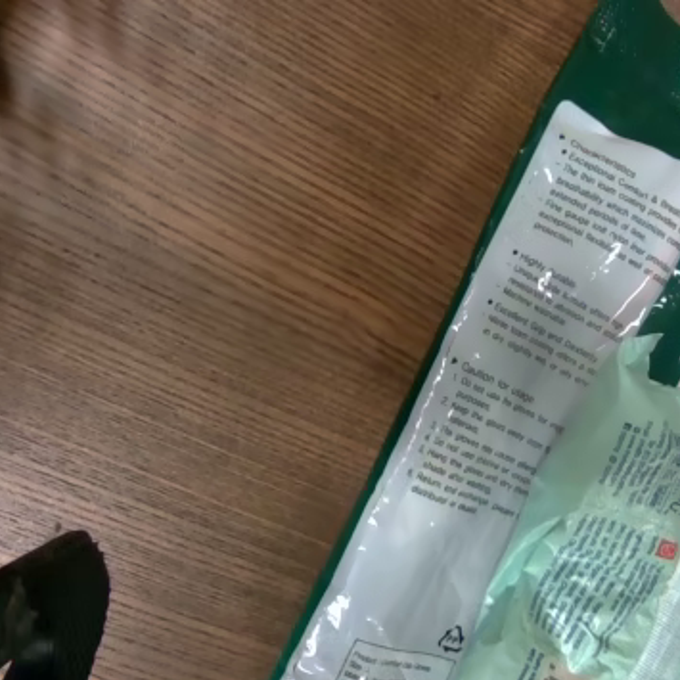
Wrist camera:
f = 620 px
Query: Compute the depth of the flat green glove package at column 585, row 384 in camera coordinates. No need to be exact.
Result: 0.18 m.
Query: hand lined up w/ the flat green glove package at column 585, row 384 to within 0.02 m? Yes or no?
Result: No.
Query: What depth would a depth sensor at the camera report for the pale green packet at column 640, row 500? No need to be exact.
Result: 0.15 m.
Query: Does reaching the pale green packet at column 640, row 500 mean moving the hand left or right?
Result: Right.
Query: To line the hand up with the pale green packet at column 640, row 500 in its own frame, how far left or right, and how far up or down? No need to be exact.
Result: Right 0.05 m, down 0.03 m.
